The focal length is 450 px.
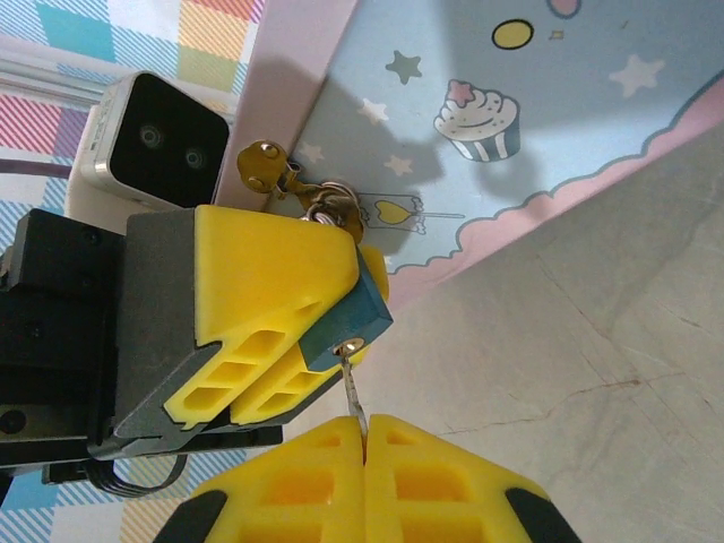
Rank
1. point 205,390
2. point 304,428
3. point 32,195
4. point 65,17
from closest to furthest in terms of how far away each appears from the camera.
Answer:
point 205,390
point 304,428
point 65,17
point 32,195

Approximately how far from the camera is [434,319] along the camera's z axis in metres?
0.235

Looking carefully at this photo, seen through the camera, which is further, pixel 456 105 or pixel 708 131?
pixel 708 131

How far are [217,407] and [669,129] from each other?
0.116 metres

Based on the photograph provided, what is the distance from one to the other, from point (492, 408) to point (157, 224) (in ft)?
0.484

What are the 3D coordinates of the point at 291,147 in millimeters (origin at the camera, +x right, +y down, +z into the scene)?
(-16, -32, 112)

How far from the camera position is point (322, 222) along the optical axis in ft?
0.394

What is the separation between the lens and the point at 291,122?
10.5 centimetres

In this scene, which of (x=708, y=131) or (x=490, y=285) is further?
(x=490, y=285)

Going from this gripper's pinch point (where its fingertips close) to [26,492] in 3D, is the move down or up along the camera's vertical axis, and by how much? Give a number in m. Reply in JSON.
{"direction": "down", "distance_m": 0.268}

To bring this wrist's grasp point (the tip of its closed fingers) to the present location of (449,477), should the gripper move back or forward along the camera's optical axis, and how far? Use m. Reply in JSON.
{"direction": "back", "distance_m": 0.022}

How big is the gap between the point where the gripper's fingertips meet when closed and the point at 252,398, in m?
0.043

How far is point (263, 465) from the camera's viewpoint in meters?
0.071

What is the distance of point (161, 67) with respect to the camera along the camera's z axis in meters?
0.693

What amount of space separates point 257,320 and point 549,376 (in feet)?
0.378

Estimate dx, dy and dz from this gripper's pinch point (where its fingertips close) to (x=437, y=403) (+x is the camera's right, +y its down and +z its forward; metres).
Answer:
(0.039, 0.031, 0.132)

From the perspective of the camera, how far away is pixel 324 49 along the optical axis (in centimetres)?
8.7

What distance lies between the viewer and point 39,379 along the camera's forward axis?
4.65 inches

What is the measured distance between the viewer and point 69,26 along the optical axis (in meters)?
0.616

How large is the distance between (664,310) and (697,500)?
4.9 cm

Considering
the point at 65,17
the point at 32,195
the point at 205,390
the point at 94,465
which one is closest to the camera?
the point at 205,390

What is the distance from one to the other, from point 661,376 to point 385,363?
0.174 metres

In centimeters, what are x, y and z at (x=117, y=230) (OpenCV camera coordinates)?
(-8.4, -1.5, 15.5)

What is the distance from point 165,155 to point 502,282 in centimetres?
14.2

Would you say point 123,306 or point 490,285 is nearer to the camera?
point 123,306

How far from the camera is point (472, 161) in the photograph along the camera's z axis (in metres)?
0.097

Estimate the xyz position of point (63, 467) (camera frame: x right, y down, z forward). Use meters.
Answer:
(-0.095, 0.063, 0.143)
